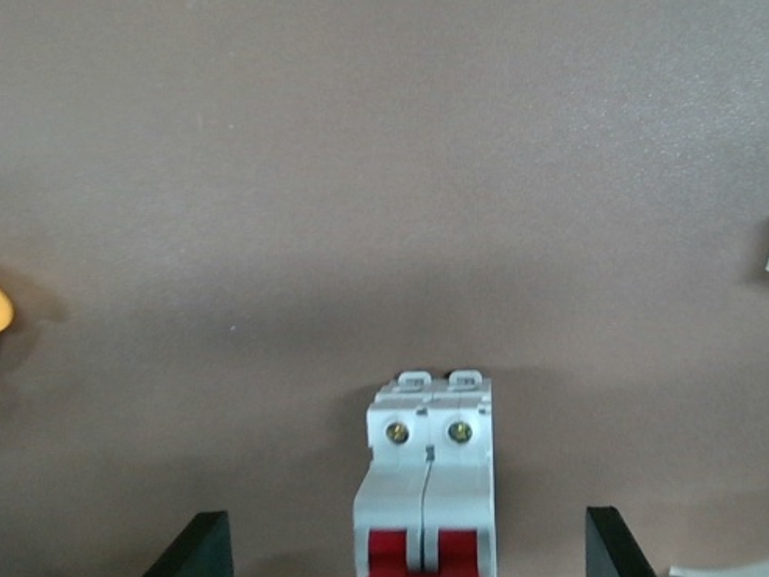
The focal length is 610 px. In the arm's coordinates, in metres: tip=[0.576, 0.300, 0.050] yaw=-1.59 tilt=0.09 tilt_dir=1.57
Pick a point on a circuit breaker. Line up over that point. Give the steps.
Circuit breaker: at (428, 518)
Going straight down, the gripper lands at: (408, 520)
Gap right in the image ≈ 0.007 m
Gap up in the image ≈ 0.006 m
Image right, in the arm's axes = (cos(yaw), sin(yaw)) = (cos(-1.59), sin(-1.59)) = (-0.019, -1.000)
Image up, in the arm's axes = (-sin(yaw), cos(yaw)) = (1.000, -0.019)
Move = gap right × image right + gap up × image up = 0.007 × (-0.019, -1.000) + 0.006 × (1.000, -0.019) = (0.006, -0.007) m
New position = tip + move = (0.576, 0.300) + (0.006, -0.007) = (0.582, 0.293) m
Distance to move = √(0.006² + (-0.007)²) = 0.009 m
Lined up already (within 0.02 m)? 0.009 < 0.02, so yes
